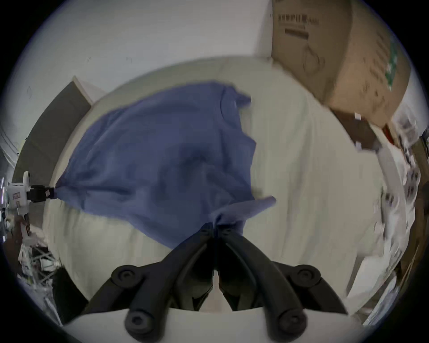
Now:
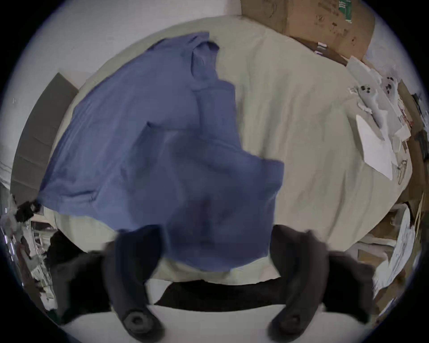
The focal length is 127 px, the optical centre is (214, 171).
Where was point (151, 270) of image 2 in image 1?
on the gripper
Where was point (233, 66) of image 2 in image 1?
[275, 220]
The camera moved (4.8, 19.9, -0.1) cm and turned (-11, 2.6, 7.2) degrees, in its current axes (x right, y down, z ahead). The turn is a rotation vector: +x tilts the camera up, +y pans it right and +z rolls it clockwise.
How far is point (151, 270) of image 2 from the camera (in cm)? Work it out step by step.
Match in image 1: it moves with the camera, so can't triangulate
Depth by eye ≈ 9.1 cm
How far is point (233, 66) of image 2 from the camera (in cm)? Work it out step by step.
Match in image 1: (275, 220)
Lens distortion: too large to triangulate
Depth by eye ≈ 16.2 cm
